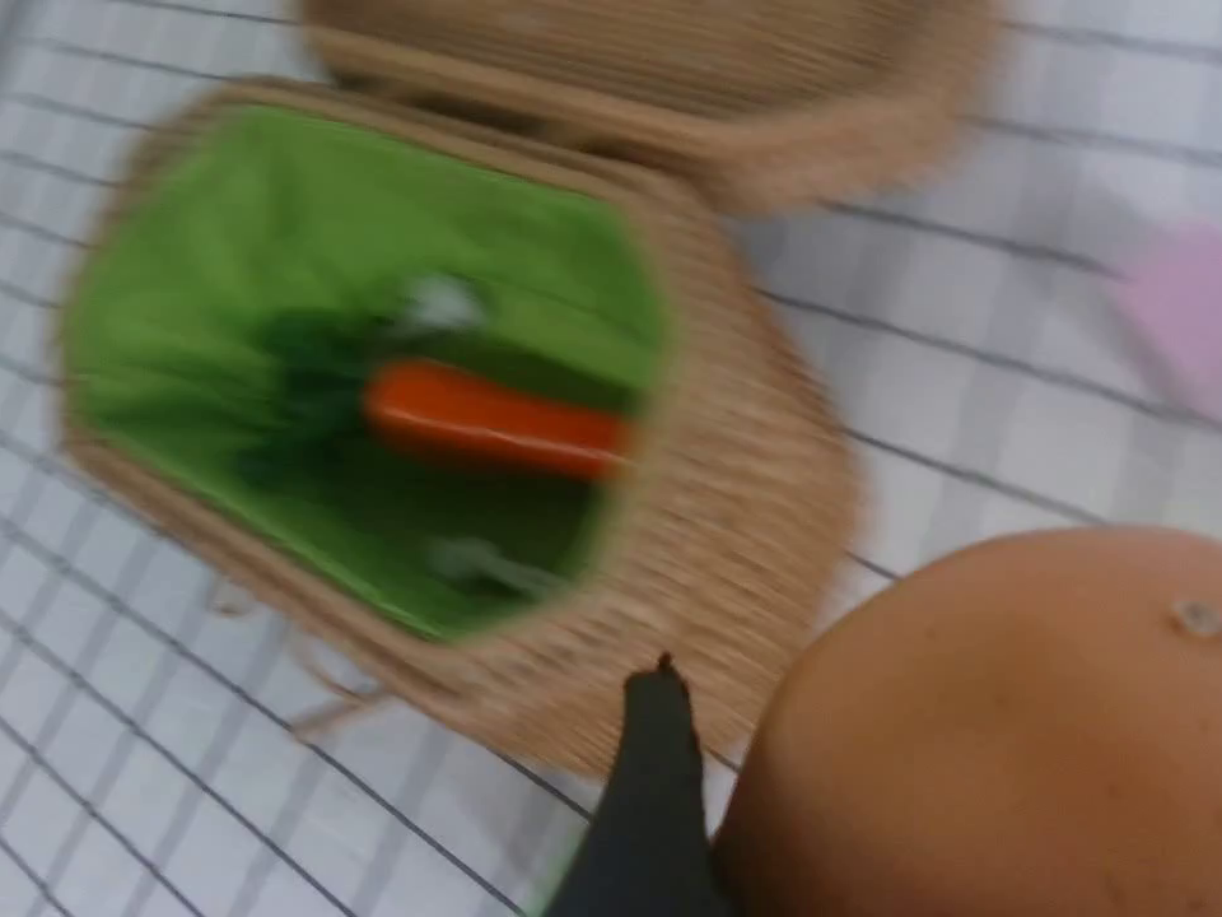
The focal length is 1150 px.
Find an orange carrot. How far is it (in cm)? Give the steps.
Pixel: (441, 412)
Opposite edges: (487, 464), (502, 386)
Apparent size = √((502 − 487)² + (464 − 386)²) = 79 px
Physical size ≈ 3.1 cm
Distance = focal length × physical size ÷ apparent size = 1150 × 3.1 ÷ 79 = 45.1 cm
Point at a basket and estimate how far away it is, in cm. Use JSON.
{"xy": [702, 587], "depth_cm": 34.8}
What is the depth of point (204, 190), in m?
0.452
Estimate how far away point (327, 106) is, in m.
0.418
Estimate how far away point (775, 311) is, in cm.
44.0
